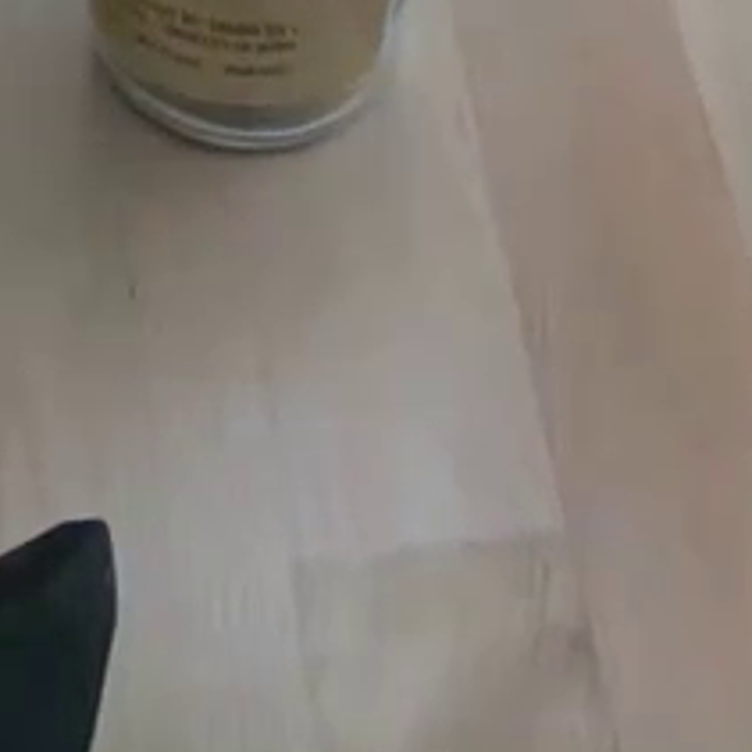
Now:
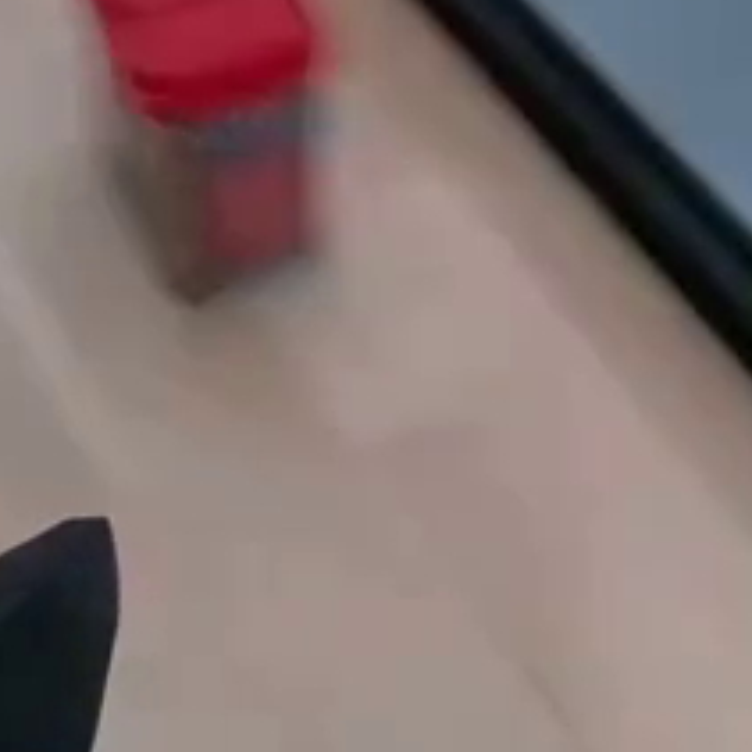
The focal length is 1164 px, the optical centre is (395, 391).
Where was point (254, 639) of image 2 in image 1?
out of view
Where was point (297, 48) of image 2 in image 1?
out of view
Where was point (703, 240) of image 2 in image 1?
out of view
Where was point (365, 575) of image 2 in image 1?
out of view
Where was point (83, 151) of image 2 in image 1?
out of view
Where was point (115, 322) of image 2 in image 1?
out of view
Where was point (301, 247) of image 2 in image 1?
out of view
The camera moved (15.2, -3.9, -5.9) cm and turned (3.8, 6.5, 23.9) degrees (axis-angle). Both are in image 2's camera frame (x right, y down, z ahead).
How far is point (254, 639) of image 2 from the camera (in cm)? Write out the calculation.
Same point in image 1: out of view, so can't triangulate
Depth by eye ≈ 26.8 cm
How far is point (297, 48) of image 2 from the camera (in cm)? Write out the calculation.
Same point in image 1: out of view, so can't triangulate
Depth by eye ≈ 24.7 cm
